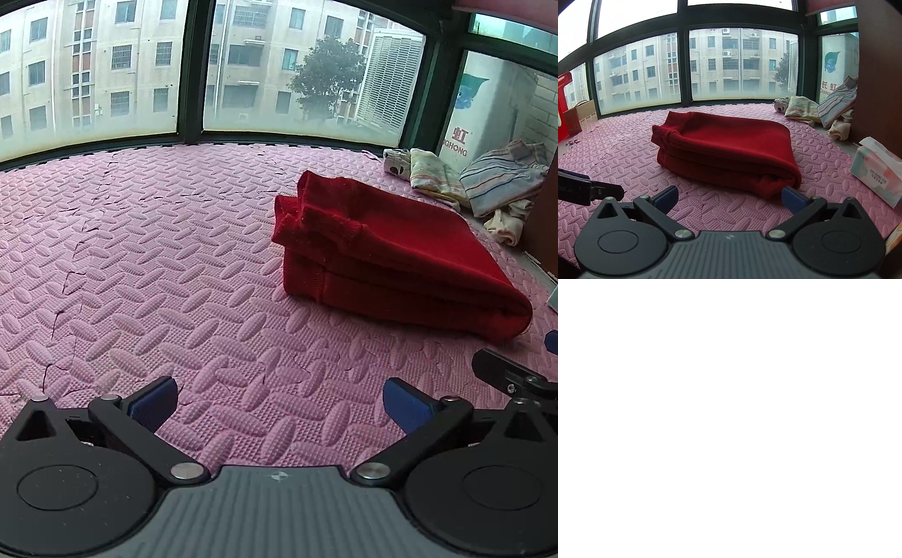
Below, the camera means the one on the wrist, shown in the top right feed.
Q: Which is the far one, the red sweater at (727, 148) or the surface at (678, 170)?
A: The surface at (678, 170).
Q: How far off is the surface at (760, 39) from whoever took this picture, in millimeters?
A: Roughly 654 millimetres.
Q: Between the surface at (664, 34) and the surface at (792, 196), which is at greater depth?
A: The surface at (664, 34).
